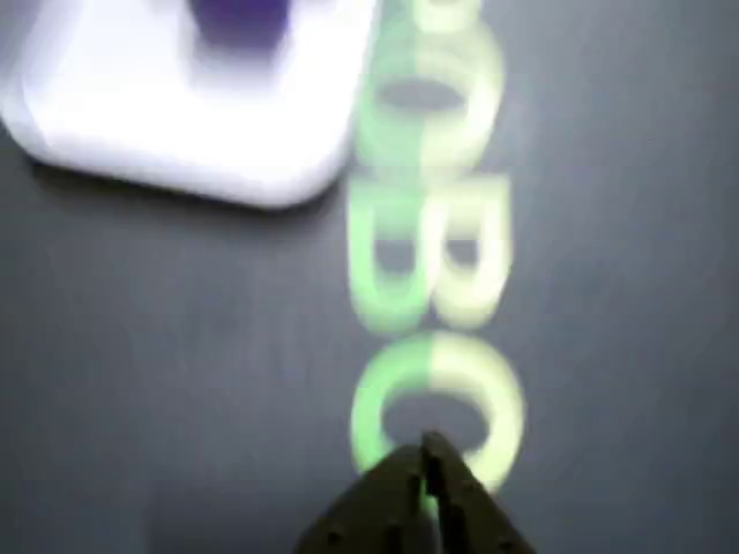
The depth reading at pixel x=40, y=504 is 0.099 metres.
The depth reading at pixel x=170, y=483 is 0.102 metres.
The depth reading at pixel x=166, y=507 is 0.102 metres.
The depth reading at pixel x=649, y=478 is 0.109 metres.
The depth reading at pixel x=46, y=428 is 0.100 metres.
